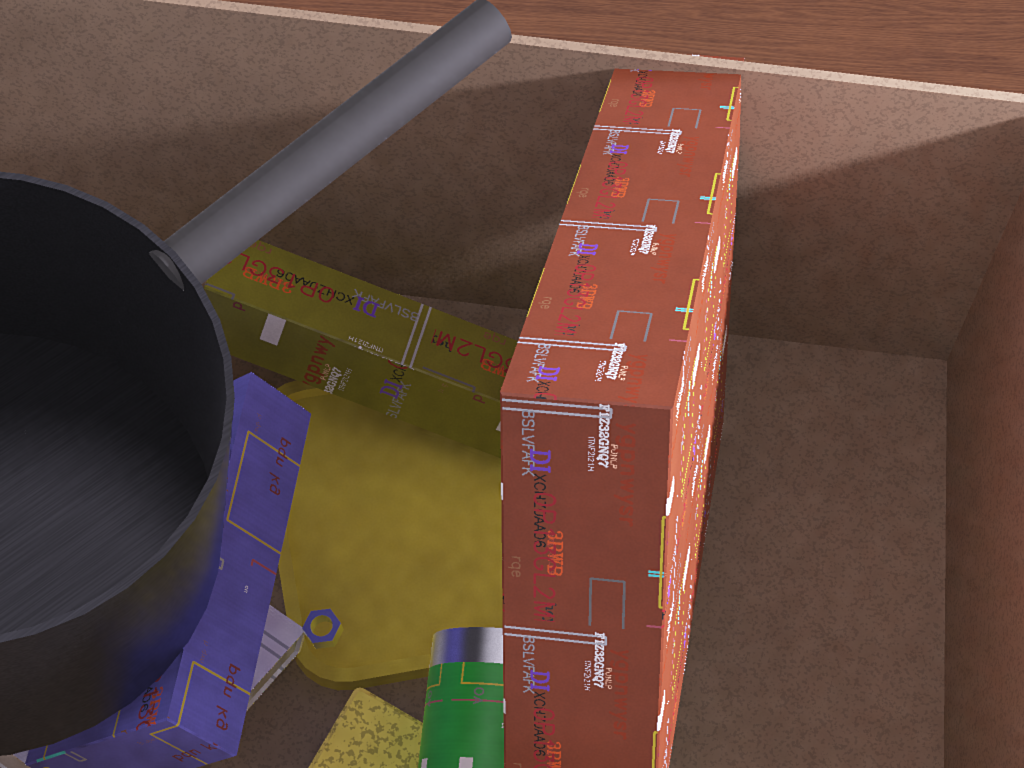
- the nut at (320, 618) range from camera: 92.4 cm
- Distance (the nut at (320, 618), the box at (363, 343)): 13.5 cm
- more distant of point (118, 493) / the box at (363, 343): the box at (363, 343)
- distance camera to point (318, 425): 101.2 cm
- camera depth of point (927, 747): 93.8 cm
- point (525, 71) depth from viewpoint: 88.5 cm
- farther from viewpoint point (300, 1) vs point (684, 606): point (300, 1)
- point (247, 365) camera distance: 103.2 cm
